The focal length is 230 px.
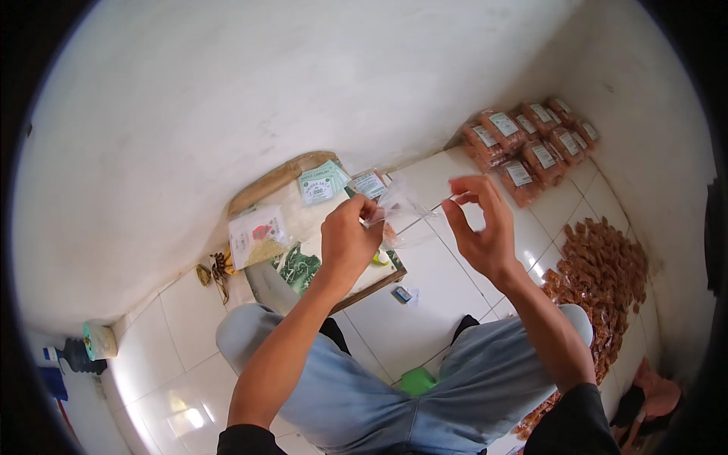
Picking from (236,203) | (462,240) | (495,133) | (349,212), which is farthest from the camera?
(495,133)

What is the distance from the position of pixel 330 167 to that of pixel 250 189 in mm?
243

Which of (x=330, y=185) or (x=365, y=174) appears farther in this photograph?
(x=365, y=174)

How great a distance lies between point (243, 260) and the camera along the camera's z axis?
0.590 metres

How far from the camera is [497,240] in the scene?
22.6 centimetres

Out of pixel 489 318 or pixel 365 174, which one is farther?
pixel 365 174

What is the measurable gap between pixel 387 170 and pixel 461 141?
1.072 ft

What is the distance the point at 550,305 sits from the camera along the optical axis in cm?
22.1

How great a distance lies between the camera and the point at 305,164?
629 mm

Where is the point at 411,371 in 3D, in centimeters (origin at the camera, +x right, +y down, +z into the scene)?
(14.0, 42.6, 63.4)

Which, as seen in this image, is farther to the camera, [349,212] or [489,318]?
[489,318]

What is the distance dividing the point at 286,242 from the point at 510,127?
0.874 m

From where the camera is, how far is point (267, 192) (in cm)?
63.1

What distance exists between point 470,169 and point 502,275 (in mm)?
702

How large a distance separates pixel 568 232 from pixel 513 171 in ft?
1.169

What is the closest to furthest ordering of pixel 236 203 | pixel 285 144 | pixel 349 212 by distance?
pixel 349 212
pixel 285 144
pixel 236 203

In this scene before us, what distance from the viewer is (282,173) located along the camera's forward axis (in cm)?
61.5

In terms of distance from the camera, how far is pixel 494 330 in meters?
0.477

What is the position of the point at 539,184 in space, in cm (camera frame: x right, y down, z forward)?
(68.3, -20.5, 72.3)

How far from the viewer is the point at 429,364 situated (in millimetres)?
637

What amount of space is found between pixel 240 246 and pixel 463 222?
58.4 centimetres

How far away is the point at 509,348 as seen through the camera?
0.334 metres

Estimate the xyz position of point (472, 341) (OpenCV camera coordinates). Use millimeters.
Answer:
(279, 278, 528)
